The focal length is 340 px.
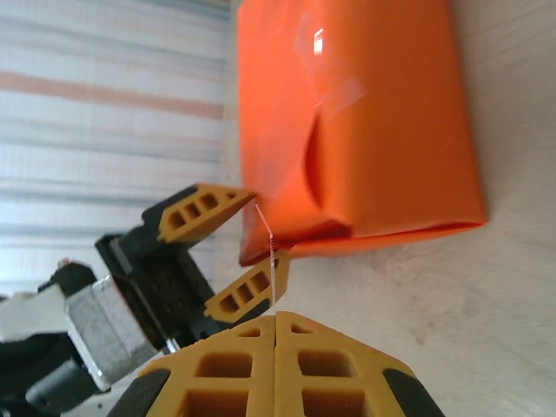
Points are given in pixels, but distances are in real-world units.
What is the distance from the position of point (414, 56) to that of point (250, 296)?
0.512ft

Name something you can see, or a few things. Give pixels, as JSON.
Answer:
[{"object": "thin clear strip", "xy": [271, 261]}]

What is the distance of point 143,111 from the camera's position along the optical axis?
0.753 meters

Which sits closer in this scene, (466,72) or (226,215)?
(466,72)

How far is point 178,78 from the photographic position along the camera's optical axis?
77.2 centimetres

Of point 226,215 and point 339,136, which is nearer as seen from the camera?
point 339,136

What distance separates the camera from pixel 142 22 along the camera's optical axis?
740mm

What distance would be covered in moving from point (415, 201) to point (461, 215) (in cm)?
2.5

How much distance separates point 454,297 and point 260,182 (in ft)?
0.412

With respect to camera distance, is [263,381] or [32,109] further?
[32,109]

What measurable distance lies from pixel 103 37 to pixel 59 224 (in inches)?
15.92

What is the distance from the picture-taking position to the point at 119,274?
0.685ft

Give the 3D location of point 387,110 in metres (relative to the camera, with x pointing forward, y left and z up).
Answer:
(0.133, -0.043, 0.037)

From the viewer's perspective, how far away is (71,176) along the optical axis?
2.339ft

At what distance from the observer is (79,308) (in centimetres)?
14.6

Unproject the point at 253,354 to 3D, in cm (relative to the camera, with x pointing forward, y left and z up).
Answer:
(7.1, 0.5, -3.1)

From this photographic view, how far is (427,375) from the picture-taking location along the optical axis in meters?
0.172

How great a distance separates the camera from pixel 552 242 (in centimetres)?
12.1
